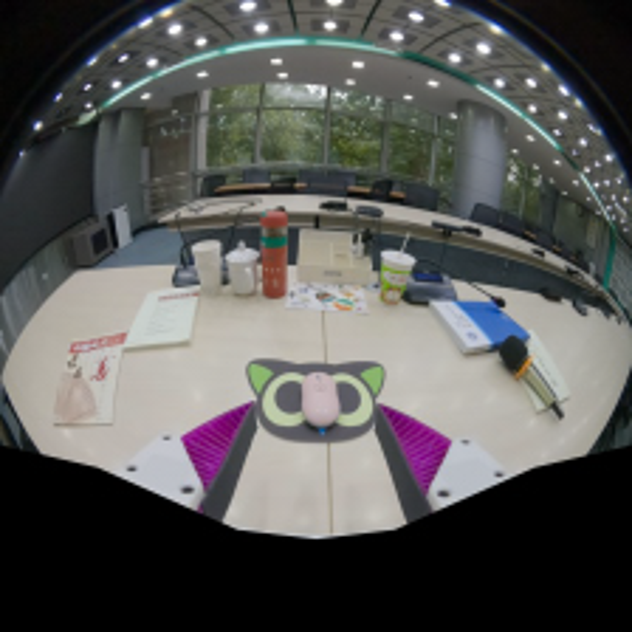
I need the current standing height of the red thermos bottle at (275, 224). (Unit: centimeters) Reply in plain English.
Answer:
Its top is 20.9 cm up.
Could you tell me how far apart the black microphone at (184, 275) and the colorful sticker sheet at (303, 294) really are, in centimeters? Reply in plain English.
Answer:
~37.3 cm
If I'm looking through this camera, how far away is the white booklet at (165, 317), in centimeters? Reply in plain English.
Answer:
That's 52.9 cm.
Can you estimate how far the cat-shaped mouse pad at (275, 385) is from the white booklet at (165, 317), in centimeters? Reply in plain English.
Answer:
It's about 34.5 cm.
